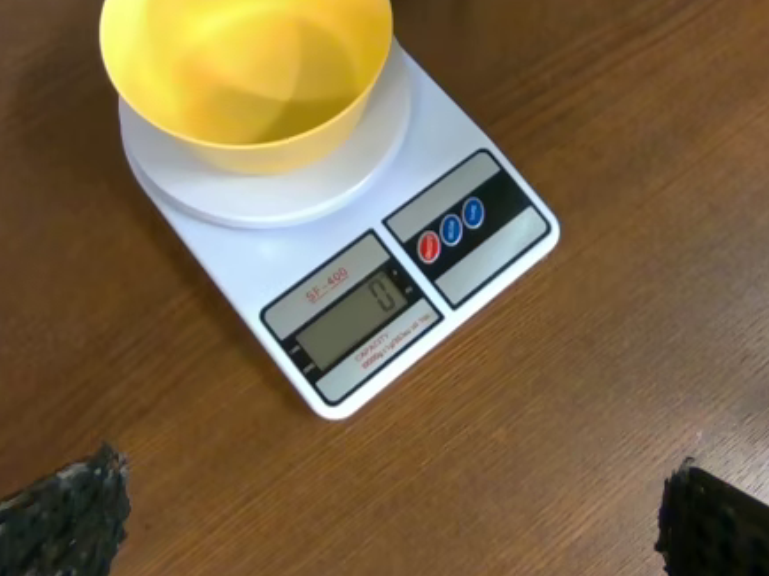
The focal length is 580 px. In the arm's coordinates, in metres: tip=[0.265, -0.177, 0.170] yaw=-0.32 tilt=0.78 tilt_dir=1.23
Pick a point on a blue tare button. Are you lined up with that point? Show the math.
Blue tare button: at (475, 210)
Where the gripper would land if lowered straight down: (391, 487)
Gap right in the picture ≈ 0.040 m
Gap up in the picture ≈ 0.131 m
Picture right, in the arm's axes = (cos(yaw), sin(yaw)) = (cos(-0.32), sin(-0.32)) = (0.949, -0.315)
Picture up, in the arm's axes = (-sin(yaw), cos(yaw)) = (0.315, 0.949)
Move = gap right * picture right + gap up * picture up = 0.040 * (0.949, -0.315) + 0.131 * (0.315, 0.949) = (0.079, 0.112) m
New position = tip + move = (0.265, -0.177) + (0.079, 0.112) = (0.344, -0.065) m
Distance to move = sqrt(0.079^2 + 0.112^2) = 0.137 m
Lined up (within 0.02 m)? 0.137 >= 0.02, so no
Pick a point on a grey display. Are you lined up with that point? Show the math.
Grey display: at (372, 303)
Where the gripper would land if lowered straight down: (391, 487)
Gap right in the picture ≈ -0.010 m
Gap up in the picture ≈ 0.082 m
Picture right, in the arm's axes = (cos(yaw), sin(yaw)) = (cos(-0.32), sin(-0.32)) = (0.949, -0.315)
Picture up, in the arm's axes = (-sin(yaw), cos(yaw)) = (0.315, 0.949)
Move = gap right * picture right + gap up * picture up = -0.010 * (0.949, -0.315) + 0.082 * (0.315, 0.949) = (0.016, 0.081) m
New position = tip + move = (0.265, -0.177) + (0.016, 0.081) = (0.281, -0.096) m
Distance to move = sqrt(0.016^2 + 0.081^2) = 0.083 m
Lined up (within 0.02 m)? 0.083 >= 0.02, so no
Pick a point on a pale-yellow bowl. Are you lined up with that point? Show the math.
Pale-yellow bowl: at (247, 50)
Where the gripper would land if lowered straight down: (391, 487)
Gap right in the picture ≈ -0.076 m
Gap up in the picture ≈ 0.203 m
Picture right, in the arm's axes = (cos(yaw), sin(yaw)) = (cos(-0.32), sin(-0.32)) = (0.949, -0.315)
Picture up, in the arm's axes = (-sin(yaw), cos(yaw)) = (0.315, 0.949)
Move = gap right * picture right + gap up * picture up = -0.076 * (0.949, -0.315) + 0.203 * (0.315, 0.949) = (-0.008, 0.217) m
New position = tip + move = (0.265, -0.177) + (-0.008, 0.217) = (0.257, 0.040) m
Distance to move = sqrt((-0.008)^2 + 0.217^2) = 0.217 m
Lined up (within 0.02 m)? 0.217 >= 0.02, so no
